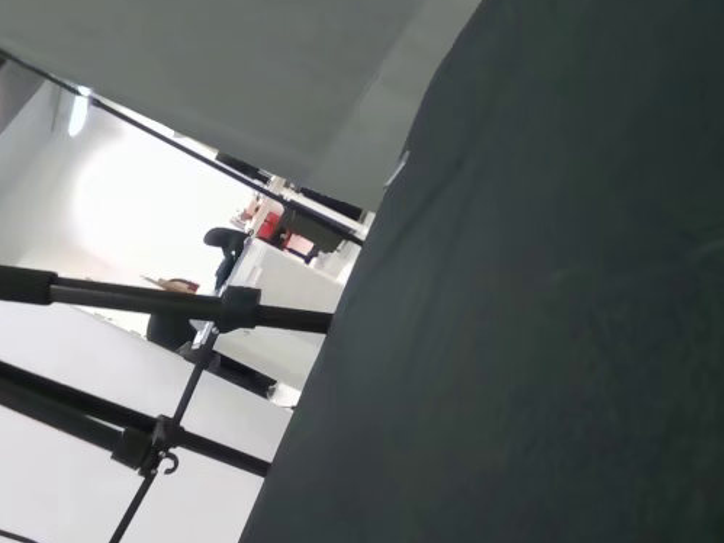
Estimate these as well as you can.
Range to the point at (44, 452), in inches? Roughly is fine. ~80 inches
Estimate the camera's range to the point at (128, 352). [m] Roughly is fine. ~2.52 meters
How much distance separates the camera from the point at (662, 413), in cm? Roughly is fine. ~20 centimeters
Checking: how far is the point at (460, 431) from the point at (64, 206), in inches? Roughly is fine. ~273 inches
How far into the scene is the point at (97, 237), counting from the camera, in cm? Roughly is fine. ~681 centimeters
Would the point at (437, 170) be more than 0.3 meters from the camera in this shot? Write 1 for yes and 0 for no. 1
